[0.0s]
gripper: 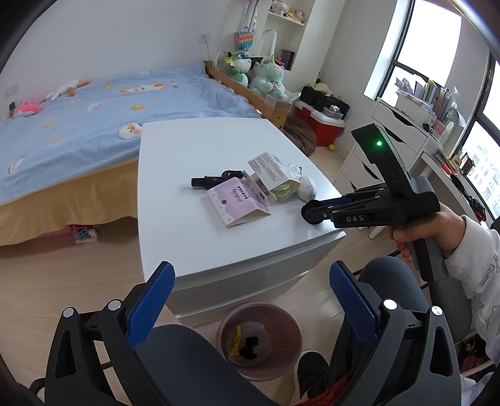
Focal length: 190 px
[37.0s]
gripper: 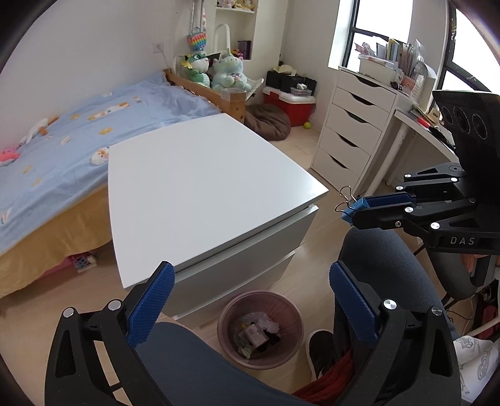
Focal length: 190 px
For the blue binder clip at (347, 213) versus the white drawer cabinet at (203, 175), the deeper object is the white drawer cabinet.
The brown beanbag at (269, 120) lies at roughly 142.9 cm from the camera.
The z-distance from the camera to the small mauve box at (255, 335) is 48.6 cm.
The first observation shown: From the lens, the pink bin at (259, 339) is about 52.9 cm away.
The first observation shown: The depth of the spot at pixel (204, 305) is 32.9 cm.
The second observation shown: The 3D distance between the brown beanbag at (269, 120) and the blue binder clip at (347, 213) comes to 148.1 cm.
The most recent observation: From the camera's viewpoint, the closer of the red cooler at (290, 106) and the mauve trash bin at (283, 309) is the mauve trash bin.
